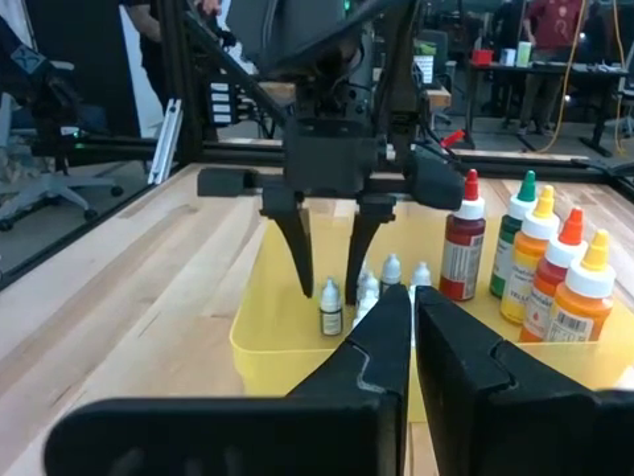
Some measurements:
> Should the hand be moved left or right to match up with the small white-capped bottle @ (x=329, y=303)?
left
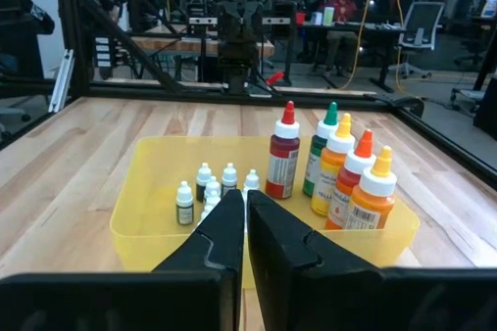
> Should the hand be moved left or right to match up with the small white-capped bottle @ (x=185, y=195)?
left
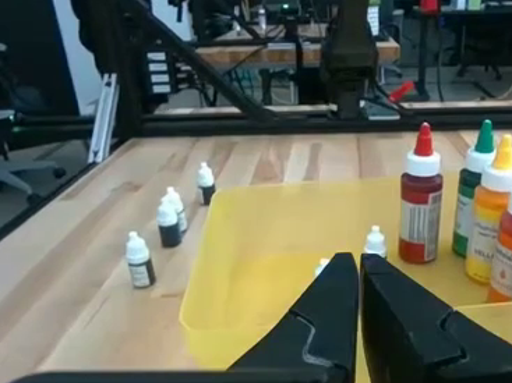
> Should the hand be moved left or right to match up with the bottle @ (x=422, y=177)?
right
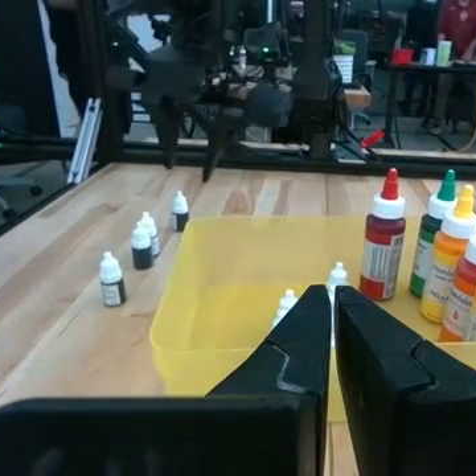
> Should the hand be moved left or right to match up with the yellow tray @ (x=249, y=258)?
left
